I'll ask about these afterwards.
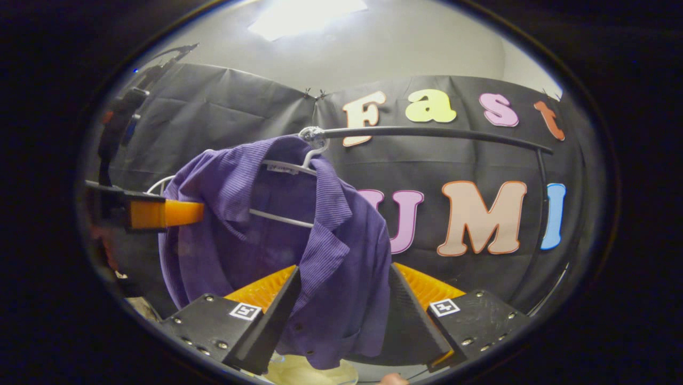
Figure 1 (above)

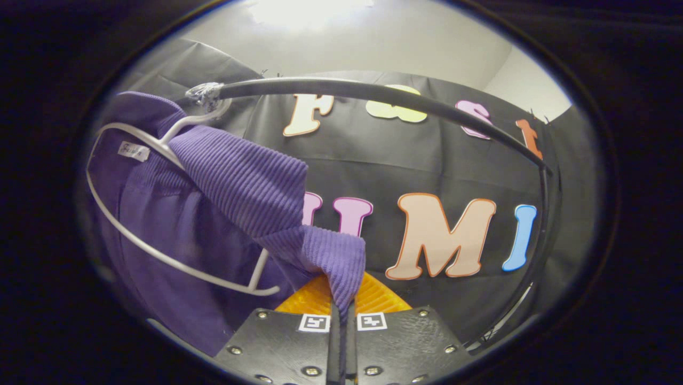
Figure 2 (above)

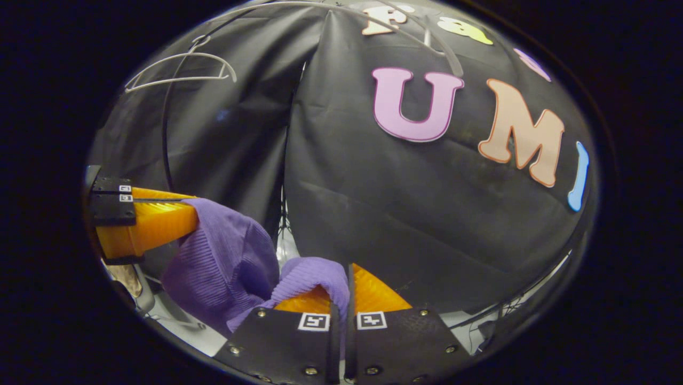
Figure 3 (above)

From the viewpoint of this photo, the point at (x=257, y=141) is 58.0 centimetres away.
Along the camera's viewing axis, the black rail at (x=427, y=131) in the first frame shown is 22.5 centimetres out.
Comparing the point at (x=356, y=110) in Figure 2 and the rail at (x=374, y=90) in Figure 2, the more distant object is the point at (x=356, y=110) in Figure 2.
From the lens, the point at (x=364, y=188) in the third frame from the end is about 72.1 centimetres away.
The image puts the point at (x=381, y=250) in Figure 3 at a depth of 61.0 centimetres.
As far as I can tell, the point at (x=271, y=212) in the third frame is 75.0 centimetres from the camera.
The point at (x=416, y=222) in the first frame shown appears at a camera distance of 57.4 centimetres.
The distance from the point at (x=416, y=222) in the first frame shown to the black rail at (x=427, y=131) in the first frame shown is 43.4 centimetres.
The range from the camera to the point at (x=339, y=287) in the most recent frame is 9.5 centimetres.
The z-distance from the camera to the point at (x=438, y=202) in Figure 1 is 53.2 centimetres.
